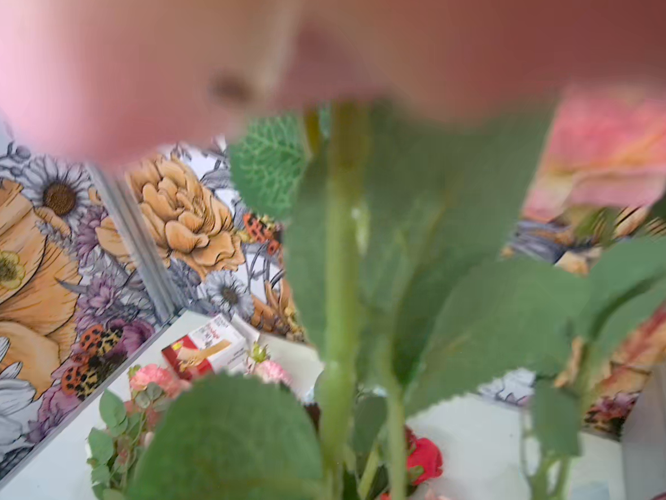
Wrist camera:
[INFO] d(the point at (468, 488), the point at (104, 351)) (metres): 0.706
[INFO] the point at (268, 319) distance from viewpoint (metres): 0.768
[INFO] the point at (639, 405) depth value (metres): 0.474
[INFO] measured depth of the point at (480, 450) (metres): 0.525
